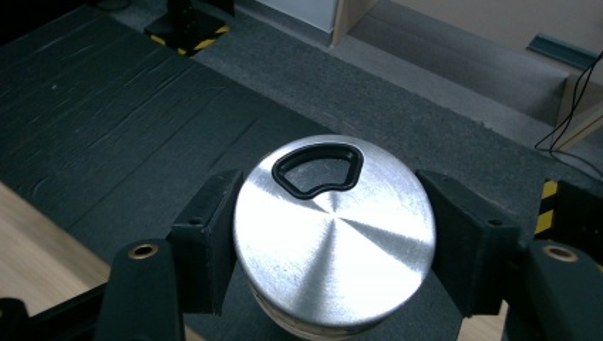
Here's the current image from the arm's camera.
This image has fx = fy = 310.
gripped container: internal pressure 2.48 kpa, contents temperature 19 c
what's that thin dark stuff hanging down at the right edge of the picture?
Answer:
black cables
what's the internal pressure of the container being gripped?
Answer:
2.48 kpa
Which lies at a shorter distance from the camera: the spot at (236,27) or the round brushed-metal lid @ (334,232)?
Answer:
The round brushed-metal lid @ (334,232), it seems.
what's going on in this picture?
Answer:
a black gripper is holding a round container with a shiny metal top above a dark grey floor.
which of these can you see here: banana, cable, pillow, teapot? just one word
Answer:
cable
